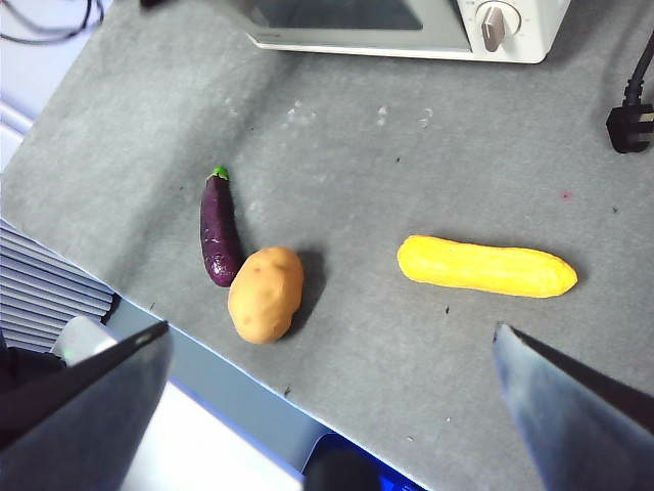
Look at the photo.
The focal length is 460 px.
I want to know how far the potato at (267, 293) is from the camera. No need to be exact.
41 centimeters
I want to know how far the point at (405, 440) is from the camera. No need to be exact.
36 centimeters
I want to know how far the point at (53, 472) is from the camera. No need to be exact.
8 centimeters
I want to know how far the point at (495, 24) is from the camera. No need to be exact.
37 centimeters
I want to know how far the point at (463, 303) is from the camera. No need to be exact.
38 centimeters
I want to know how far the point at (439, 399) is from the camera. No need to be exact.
36 centimeters
